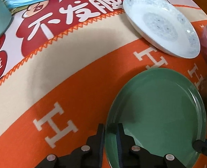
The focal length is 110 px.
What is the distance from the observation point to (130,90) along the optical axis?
135mm

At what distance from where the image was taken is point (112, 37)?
0.552ft

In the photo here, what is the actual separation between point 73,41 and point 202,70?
271mm

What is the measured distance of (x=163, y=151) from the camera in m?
0.122

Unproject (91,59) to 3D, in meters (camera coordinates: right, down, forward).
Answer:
(-0.017, -0.034, 0.153)

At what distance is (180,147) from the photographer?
0.124 metres

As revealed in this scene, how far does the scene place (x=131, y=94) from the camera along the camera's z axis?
0.446ft

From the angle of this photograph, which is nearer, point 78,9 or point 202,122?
point 202,122

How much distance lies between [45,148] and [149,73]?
0.173 m

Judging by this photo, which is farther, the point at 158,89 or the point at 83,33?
the point at 83,33

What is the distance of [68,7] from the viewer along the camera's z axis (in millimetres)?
185

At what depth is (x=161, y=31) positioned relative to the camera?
18.1 centimetres

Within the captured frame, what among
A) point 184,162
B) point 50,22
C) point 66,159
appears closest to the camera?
point 66,159

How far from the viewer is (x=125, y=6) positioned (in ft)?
0.522

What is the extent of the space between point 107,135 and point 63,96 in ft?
0.238

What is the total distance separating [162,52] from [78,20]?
6.21 inches

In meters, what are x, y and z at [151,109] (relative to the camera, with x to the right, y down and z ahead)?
(0.064, 0.032, 0.136)
